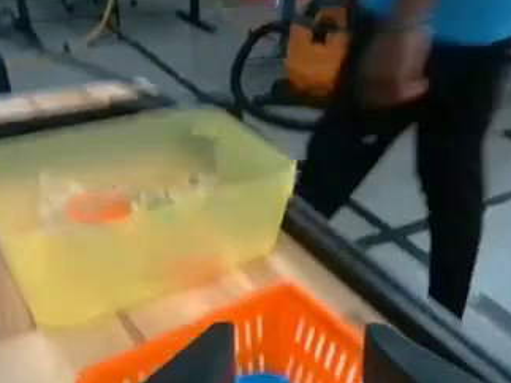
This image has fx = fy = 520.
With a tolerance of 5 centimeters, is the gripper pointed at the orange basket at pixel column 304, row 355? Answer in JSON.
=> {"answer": false}
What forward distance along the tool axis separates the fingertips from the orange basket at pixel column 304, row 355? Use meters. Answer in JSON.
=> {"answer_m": 0.127}
